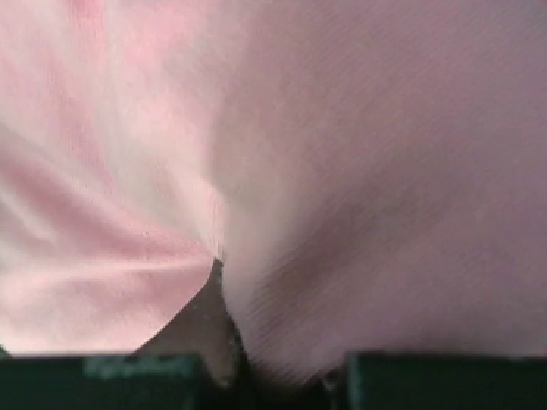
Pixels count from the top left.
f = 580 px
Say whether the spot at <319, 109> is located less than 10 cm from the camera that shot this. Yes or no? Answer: Yes
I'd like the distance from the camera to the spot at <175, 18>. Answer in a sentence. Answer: The spot at <175, 18> sits 8.8 cm from the camera.
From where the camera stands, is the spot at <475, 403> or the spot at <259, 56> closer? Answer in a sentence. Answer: Of the spot at <475, 403> and the spot at <259, 56>, nearest the camera position is the spot at <475, 403>.
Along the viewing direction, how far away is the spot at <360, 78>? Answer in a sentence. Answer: Relative to the camera, the spot at <360, 78> sits at a depth of 7.9 cm.
